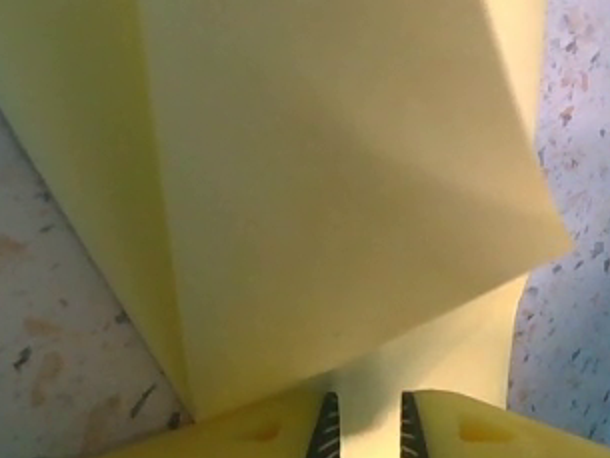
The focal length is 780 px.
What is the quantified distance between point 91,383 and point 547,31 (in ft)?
0.226

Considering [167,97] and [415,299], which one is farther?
[415,299]

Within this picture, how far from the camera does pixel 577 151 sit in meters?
0.113

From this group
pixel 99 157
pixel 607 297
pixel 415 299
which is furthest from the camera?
pixel 607 297

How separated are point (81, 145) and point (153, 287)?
0.016 m

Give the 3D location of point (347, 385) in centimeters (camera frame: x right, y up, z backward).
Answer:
(0.5, -1.8, -9.5)

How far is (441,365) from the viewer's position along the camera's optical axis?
0.106 meters

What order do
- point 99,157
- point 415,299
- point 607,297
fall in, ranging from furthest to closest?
1. point 607,297
2. point 415,299
3. point 99,157

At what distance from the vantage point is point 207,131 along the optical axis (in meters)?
0.070

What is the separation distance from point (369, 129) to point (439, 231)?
0.019m

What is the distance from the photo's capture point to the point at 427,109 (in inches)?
3.30

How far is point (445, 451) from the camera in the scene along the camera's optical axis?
0.247ft

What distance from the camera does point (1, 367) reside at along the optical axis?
0.225 ft

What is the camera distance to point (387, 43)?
0.254 ft

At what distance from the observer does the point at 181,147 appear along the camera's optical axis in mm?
69

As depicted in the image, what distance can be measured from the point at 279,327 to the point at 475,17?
0.040 metres

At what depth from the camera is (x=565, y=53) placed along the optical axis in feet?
0.336

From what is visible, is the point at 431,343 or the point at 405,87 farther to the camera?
the point at 431,343

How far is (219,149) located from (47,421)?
0.094 feet

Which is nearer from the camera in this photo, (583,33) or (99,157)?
(99,157)

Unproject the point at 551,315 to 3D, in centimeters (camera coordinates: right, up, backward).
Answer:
(3.9, -1.4, -12.5)

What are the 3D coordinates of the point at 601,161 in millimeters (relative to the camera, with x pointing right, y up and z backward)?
(46, 10, -118)
